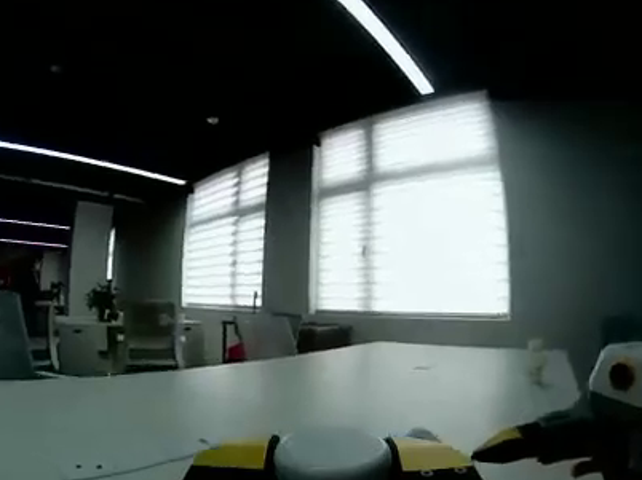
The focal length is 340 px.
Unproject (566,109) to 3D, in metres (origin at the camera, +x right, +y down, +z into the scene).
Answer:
(1.769, -1.044, 1.881)

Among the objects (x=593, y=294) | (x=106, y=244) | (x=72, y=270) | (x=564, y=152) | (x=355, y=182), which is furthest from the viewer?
(x=106, y=244)

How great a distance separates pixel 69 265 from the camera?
13.256 ft

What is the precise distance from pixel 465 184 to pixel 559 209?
0.753 metres

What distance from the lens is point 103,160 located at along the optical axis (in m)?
3.558

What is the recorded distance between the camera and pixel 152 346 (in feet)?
7.699

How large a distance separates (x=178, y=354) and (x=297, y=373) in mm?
1791

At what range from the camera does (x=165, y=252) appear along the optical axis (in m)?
4.727

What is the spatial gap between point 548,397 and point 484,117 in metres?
2.319

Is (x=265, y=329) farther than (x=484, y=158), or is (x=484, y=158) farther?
(x=484, y=158)

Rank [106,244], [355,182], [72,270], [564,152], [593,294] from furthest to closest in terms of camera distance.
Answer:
[106,244] > [72,270] > [355,182] > [564,152] > [593,294]

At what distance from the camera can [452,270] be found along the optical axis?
7.680ft

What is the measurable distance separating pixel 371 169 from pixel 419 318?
1.362 m

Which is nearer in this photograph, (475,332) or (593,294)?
(593,294)

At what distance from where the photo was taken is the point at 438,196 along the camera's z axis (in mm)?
2518

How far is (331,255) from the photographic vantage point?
10.033 feet

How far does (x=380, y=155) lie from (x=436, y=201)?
70.5cm

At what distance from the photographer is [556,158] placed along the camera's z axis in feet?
6.280

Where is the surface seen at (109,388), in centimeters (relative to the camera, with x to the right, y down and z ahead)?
(-57.2, 37.0, 70.6)

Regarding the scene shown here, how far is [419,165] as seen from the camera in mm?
2665

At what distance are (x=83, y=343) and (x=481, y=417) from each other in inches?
110.66

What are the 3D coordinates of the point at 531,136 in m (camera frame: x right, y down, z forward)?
(1.512, -0.814, 2.058)

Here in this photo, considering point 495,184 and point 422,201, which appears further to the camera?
point 422,201
